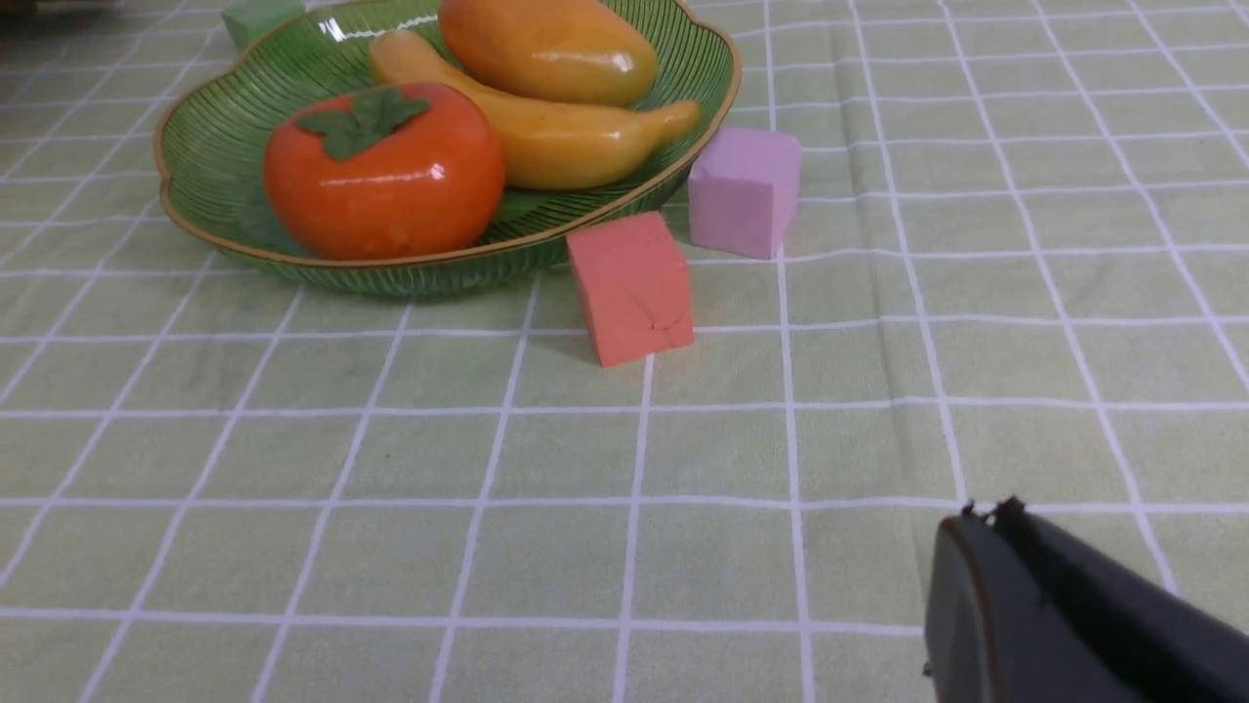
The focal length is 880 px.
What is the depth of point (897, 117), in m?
0.411
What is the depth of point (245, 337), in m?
0.340
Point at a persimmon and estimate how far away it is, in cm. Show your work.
Pixel: (383, 157)
Edge pixels: (263, 186), (504, 159)
Apparent size = √((504 − 263)² + (186 − 159)²) = 243 px
Actual size ≈ 8.7 cm
Distance from the camera = focal length × actual size / apparent size = 880 × 8.7 / 243 = 31.5 cm
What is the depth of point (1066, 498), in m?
0.252
